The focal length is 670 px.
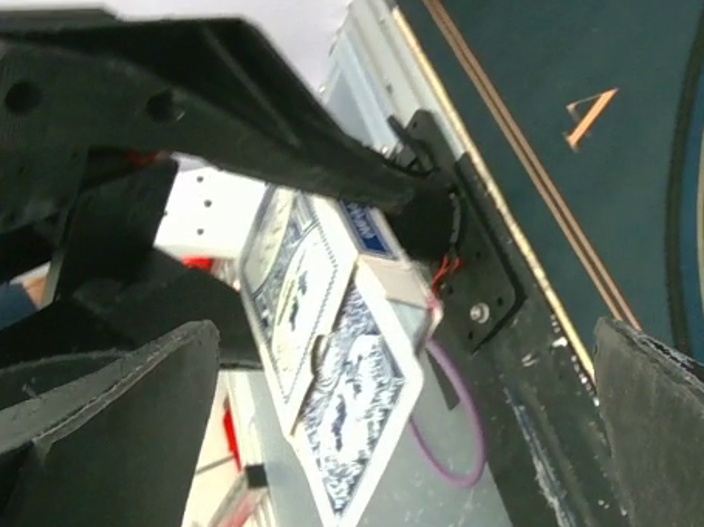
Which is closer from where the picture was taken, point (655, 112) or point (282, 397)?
point (282, 397)

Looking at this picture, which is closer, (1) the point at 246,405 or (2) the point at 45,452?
(2) the point at 45,452

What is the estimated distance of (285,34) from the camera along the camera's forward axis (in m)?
0.695

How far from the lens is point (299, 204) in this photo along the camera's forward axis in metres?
0.213

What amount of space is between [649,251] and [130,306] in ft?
0.861

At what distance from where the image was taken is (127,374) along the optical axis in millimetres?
109

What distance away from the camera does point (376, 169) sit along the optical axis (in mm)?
203

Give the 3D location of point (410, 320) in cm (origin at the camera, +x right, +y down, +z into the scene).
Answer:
(1.4, 1.4, 16.0)

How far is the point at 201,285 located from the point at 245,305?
0.058 ft

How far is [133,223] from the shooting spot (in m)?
0.232

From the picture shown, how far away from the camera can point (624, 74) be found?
36.8 centimetres

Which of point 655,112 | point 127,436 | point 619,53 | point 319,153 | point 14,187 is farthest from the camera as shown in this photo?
point 619,53

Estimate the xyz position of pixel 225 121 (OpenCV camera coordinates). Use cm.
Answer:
(-3.2, -3.7, 17.4)

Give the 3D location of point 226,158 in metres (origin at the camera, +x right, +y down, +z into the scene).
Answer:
(-0.033, -0.028, 0.181)

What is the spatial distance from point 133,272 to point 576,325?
0.863ft

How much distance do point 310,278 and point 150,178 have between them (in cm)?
7.0

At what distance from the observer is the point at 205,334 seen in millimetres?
143

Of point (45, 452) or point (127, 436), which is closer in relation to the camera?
point (45, 452)

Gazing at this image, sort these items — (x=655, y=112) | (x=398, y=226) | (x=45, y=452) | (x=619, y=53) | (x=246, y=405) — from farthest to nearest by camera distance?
(x=246, y=405) → (x=398, y=226) → (x=619, y=53) → (x=655, y=112) → (x=45, y=452)

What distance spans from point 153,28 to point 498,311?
1.052 ft

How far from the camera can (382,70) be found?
2.024ft

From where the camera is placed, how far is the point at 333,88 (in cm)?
71.0

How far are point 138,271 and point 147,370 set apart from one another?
13.9cm
